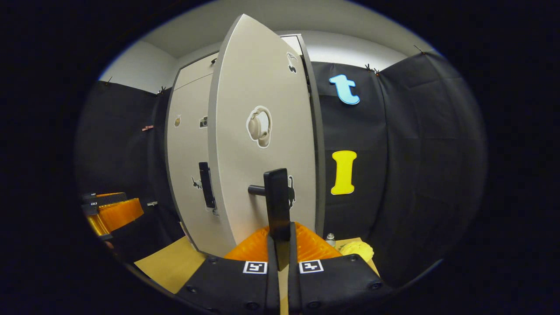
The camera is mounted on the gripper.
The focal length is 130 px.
Which of these two is further from the camera: the spot at pixel column 255, row 245, the spot at pixel column 362, row 146? Answer in a sentence.
The spot at pixel column 362, row 146 lies farther out.
Depth to the spot at pixel column 356, row 106, please. Give it in mm. Tell me briefly.
514 millimetres.
how far away is the spot at pixel column 257, row 257 from the camera in this shot
Give it in mm. Answer in a sentence.
I'd say 73 millimetres.
Let me know the depth of the spot at pixel column 350, row 183. Give it in mm. Tell me briefly.
Depth: 587 millimetres.
